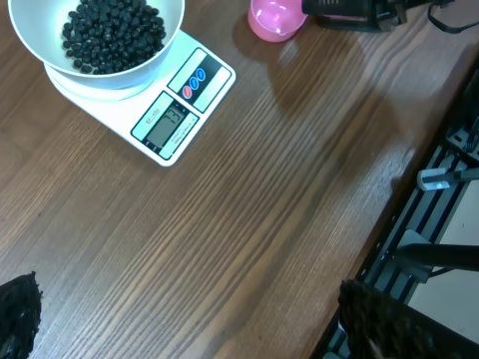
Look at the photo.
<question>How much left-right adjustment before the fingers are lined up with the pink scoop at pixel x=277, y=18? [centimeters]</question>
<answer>10 centimeters right</answer>
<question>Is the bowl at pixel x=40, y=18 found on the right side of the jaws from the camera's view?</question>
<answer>No</answer>
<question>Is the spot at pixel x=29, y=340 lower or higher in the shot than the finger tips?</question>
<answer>Lower</answer>
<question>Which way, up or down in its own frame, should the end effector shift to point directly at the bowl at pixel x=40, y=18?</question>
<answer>Up</answer>
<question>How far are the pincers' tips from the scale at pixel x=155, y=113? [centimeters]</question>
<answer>31 centimeters</answer>
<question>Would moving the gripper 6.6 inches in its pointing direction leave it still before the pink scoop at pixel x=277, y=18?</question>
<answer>Yes</answer>
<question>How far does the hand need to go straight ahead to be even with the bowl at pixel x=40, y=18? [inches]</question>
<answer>12 inches</answer>
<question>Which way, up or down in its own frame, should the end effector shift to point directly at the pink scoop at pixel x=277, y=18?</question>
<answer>Up</answer>
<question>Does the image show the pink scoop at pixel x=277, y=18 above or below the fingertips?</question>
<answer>Above</answer>
